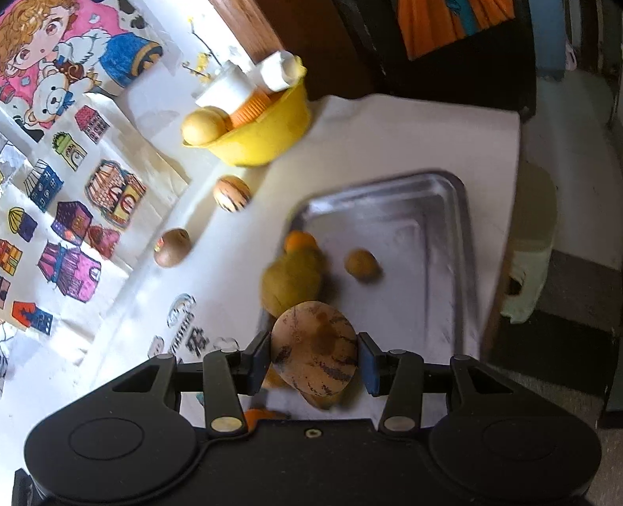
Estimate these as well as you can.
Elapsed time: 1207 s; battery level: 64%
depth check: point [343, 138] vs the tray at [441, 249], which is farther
point [343, 138]
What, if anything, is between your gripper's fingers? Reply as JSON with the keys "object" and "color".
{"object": "round object with dark streaks", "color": "tan"}
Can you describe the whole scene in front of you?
My gripper is over a table with a pale covering, where a metal tray holds several fruit-like items. A yellow container with white and orange items stands near the top, with two more roundish objects on the table below it. Colorful pictures of little houses and a cartoon girl with a teddy bear are on the left, and a darker floor area is visible on the right.
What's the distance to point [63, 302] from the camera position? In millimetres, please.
334 mm
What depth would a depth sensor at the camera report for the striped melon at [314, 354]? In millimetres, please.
121 mm
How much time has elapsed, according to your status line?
The elapsed time is 1207 s.
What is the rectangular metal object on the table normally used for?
Carrying or serving food
